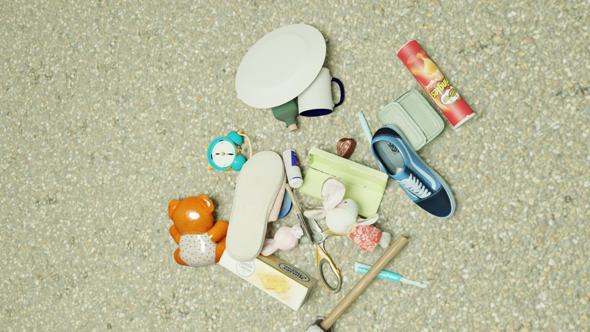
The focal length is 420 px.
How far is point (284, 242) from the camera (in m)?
0.954
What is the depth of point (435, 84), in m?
0.902
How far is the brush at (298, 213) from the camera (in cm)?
96.8
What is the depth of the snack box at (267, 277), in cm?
96.4
